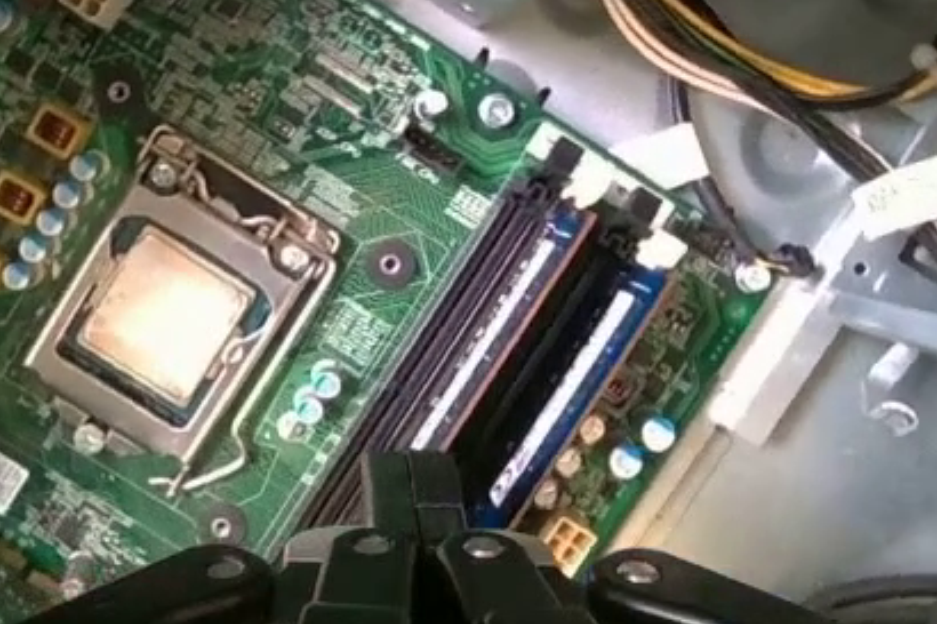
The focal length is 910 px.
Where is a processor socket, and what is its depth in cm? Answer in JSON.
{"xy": [179, 318], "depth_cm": 20.8}
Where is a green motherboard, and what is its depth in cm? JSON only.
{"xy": [51, 60], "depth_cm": 21.0}
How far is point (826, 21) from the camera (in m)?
0.220
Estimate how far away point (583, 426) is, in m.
0.205
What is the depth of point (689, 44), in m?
0.207
